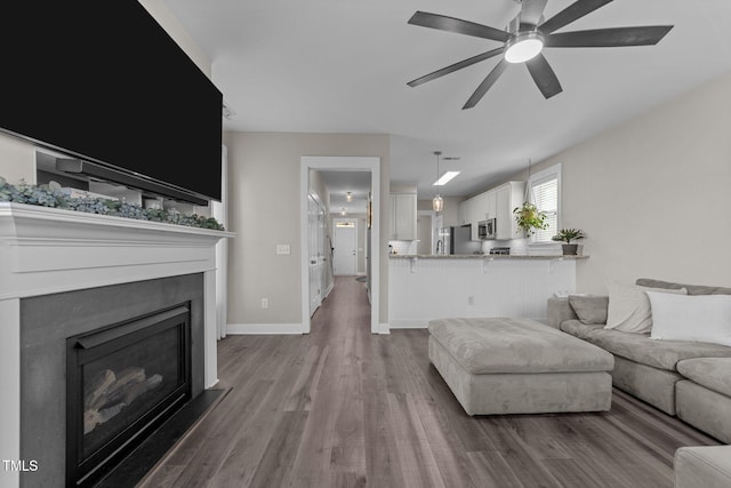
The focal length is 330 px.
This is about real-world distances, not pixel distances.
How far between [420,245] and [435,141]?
539cm

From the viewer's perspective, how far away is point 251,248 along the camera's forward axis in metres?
4.14

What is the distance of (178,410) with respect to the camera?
2102 millimetres

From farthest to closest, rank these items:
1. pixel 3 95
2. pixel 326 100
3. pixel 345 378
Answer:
pixel 326 100 > pixel 345 378 > pixel 3 95

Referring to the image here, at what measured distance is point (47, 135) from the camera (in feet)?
3.76

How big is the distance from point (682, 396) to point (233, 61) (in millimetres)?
3871

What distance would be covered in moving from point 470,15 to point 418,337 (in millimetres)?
3230

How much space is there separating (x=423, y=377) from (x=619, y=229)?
3.01 m

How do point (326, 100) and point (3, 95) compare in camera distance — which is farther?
point (326, 100)

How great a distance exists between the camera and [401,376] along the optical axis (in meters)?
2.75

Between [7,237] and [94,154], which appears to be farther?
[94,154]

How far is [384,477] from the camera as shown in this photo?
5.04 feet

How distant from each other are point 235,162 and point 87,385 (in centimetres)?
320

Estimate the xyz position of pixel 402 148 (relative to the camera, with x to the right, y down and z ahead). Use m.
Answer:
(0.54, -1.40, 4.80)

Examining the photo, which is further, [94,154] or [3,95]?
[94,154]

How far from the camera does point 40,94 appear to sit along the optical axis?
1115 millimetres

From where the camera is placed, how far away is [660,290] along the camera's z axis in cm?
276

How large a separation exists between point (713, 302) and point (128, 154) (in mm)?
3868

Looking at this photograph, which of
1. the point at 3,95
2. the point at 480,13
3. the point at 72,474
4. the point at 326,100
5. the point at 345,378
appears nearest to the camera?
the point at 3,95

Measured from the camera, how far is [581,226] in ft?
14.7

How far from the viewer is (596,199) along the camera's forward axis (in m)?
4.19

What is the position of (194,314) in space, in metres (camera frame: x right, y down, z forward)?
(-1.20, 0.50, 2.30)

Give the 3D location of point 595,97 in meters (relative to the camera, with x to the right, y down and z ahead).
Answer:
(2.23, -1.42, 3.18)
